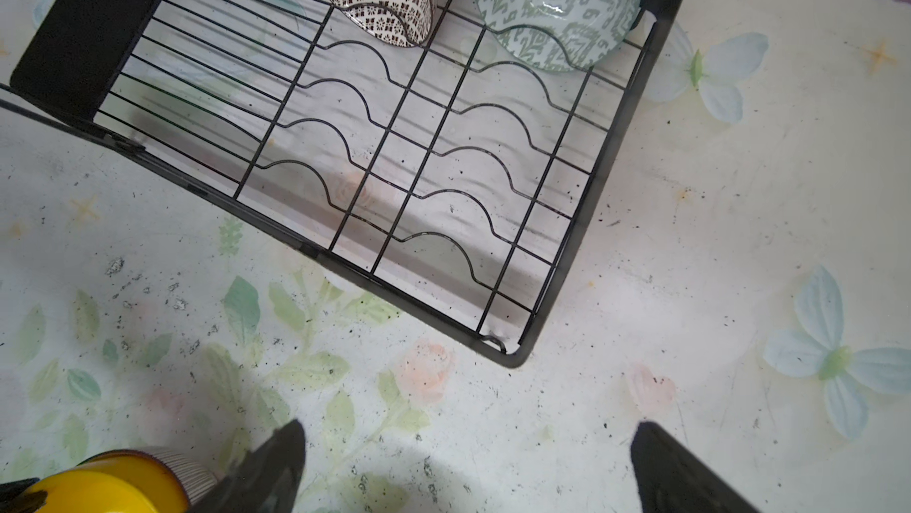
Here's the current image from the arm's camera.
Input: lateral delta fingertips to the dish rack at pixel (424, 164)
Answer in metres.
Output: 0.034 m left
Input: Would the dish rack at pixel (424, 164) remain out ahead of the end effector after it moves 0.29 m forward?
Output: no
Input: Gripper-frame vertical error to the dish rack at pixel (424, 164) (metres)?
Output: 0.023 m up
